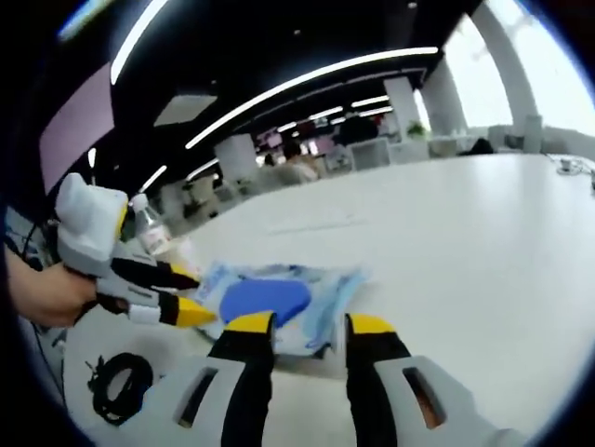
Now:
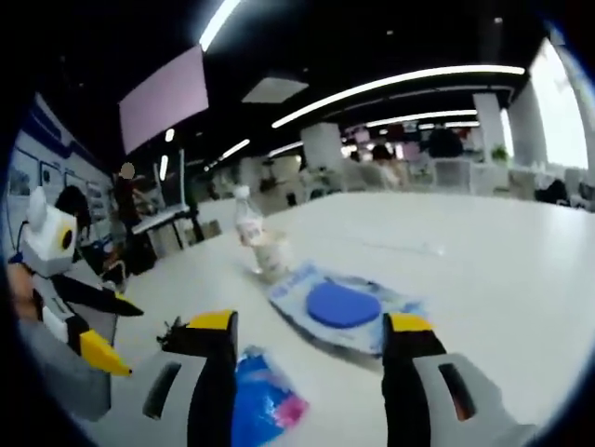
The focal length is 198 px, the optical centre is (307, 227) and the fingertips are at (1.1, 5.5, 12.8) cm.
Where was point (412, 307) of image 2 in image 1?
[347, 281]
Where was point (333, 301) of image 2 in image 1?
[251, 300]
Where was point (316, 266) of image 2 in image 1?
[228, 266]
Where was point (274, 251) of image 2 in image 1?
[177, 258]
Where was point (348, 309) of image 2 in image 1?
[270, 304]
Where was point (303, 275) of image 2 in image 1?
[214, 279]
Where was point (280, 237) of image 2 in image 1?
[183, 242]
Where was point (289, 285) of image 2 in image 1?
[202, 295]
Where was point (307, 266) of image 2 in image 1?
[218, 268]
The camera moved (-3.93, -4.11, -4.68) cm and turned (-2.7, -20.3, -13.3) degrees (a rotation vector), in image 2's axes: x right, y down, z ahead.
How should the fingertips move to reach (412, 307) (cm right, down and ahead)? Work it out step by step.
Match in image 1: (347, 281)
Lens distortion: too large to triangulate
Depth ≈ 19.3 cm
Right of the camera ≈ 12.3 cm
Down from the camera ≈ 9.4 cm
From the fingertips = (right, down, depth) - fingertips = (12.3, 9.4, 19.3) - (1.1, 5.5, 12.8) = (11.2, 3.9, 6.5) cm
If I closed now, would that point be between the fingertips? no
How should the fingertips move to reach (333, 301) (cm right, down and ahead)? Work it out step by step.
Match in image 1: (251, 300)
Lens distortion: too large to triangulate
Depth ≈ 25.3 cm
Right of the camera ≈ 3.6 cm
Down from the camera ≈ 10.0 cm
From the fingertips = (right, down, depth) - fingertips = (3.6, 10.0, 25.3) - (1.1, 5.5, 12.8) = (2.5, 4.5, 12.5) cm
If I closed now, would that point be between the fingertips? no
